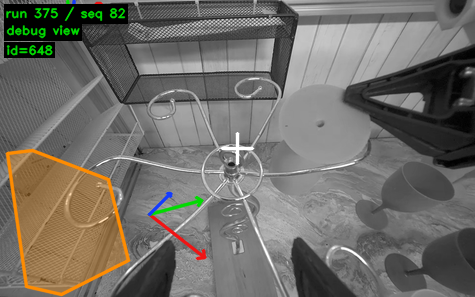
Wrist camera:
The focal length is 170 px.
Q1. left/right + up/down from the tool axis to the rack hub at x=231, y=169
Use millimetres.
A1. 1 mm to the right; 11 mm up

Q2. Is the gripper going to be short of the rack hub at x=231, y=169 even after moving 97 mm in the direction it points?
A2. No

